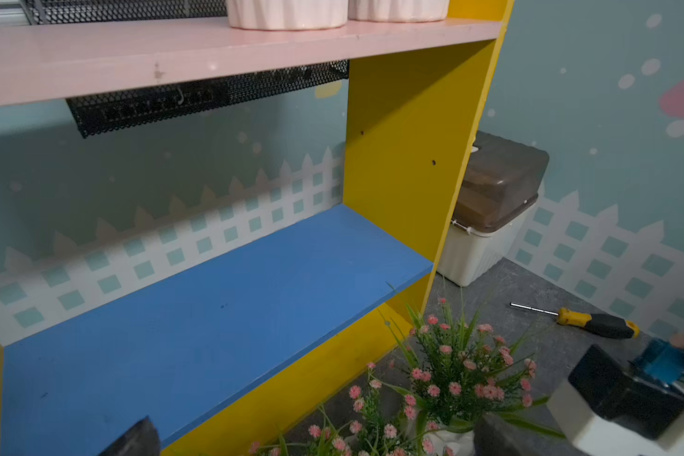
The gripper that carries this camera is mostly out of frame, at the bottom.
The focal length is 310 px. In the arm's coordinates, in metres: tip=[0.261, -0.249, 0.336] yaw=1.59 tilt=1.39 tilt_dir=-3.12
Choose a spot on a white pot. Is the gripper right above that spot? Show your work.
White pot: at (261, 9)
Spot straight below the gripper: below the picture
Gap right in the picture ~ -0.033 m
Gap up in the picture ~ 0.210 m
Picture right, in the arm's axes = (cos(yaw), sin(yaw)) = (cos(1.59), sin(1.59)) = (-0.019, 1.000)
Picture up, in the arm's axes = (-sin(yaw), cos(yaw)) = (-1.000, -0.019)
Move = gap right * picture right + gap up * picture up = -0.033 * (-0.019, 1.000) + 0.210 * (-1.000, -0.019) = (-0.209, -0.037) m
New position = tip + move = (0.261, -0.249) + (-0.209, -0.037) = (0.052, -0.286) m
Distance to move = sqrt((-0.209)**2 + (-0.037)**2) = 0.212 m
Lined up (within 0.02 m)? 0.212 >= 0.02, so no
